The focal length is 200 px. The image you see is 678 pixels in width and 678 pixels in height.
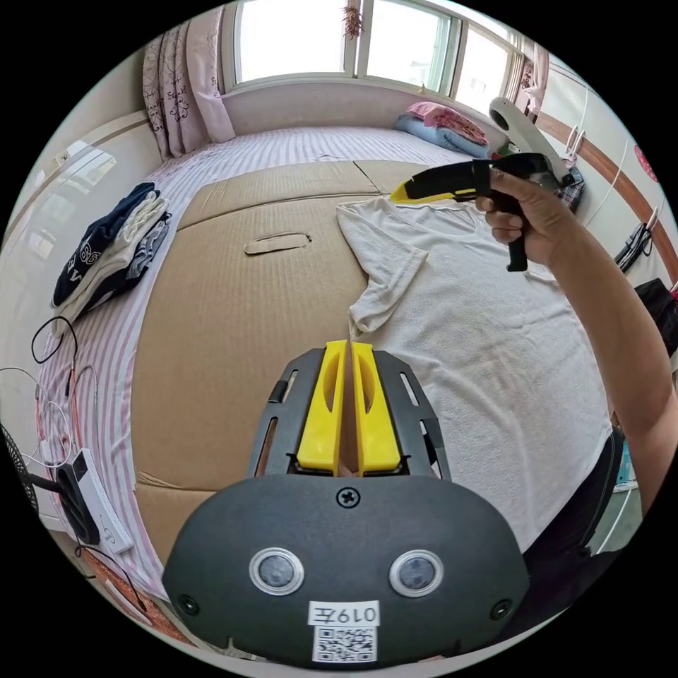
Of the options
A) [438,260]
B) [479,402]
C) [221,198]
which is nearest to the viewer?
[479,402]

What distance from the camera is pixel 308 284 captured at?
352mm

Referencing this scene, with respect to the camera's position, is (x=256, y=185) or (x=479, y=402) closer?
(x=479, y=402)

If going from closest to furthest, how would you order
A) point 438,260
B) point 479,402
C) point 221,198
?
point 479,402 < point 438,260 < point 221,198

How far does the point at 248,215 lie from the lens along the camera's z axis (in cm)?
44.9

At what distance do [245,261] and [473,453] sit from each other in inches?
21.52

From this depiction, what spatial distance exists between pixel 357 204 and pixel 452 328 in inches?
15.83

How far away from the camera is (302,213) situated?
0.455 m

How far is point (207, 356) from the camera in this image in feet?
0.933

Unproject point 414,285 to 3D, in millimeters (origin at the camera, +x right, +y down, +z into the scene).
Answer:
(141, -113, 357)

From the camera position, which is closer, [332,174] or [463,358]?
[463,358]

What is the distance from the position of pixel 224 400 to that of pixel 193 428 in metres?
0.072

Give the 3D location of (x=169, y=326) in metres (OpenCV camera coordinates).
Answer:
(-0.338, -0.035, 0.303)

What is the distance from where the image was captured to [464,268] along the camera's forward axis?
15.47 inches

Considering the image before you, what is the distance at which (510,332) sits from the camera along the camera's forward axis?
328 millimetres

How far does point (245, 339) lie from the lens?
0.300 metres

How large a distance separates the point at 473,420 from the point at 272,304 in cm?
38.4

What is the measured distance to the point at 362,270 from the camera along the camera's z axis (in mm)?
373

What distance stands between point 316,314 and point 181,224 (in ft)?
1.962

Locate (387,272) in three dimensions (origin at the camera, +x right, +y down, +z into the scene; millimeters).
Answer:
(84, -131, 346)

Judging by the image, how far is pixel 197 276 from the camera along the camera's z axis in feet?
1.166

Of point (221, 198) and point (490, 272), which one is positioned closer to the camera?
point (490, 272)

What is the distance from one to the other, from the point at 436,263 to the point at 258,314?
381mm
